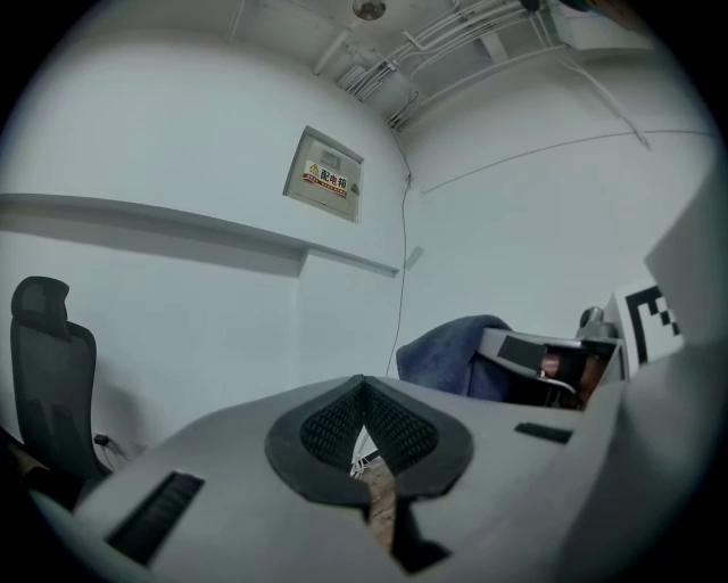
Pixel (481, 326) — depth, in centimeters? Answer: 13.6 centimeters
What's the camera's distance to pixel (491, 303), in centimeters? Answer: 81.9 centimeters
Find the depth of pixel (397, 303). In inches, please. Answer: 50.7 inches
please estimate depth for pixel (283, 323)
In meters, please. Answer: 0.851 meters
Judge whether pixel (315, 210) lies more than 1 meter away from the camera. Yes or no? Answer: No
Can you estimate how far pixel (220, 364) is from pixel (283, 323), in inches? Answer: 14.9 inches
